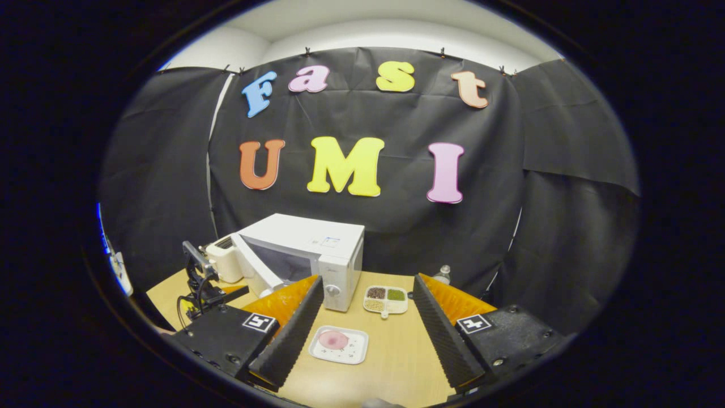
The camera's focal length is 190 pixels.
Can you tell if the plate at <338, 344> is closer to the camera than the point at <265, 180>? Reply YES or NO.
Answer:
YES
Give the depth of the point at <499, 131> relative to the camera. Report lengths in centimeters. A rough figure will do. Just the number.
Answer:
65
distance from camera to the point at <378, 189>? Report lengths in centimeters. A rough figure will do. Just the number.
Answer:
83
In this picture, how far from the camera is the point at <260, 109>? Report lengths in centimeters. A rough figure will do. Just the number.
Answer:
76
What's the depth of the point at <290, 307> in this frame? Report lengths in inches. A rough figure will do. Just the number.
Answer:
4
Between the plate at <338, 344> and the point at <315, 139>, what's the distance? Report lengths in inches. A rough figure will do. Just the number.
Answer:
37
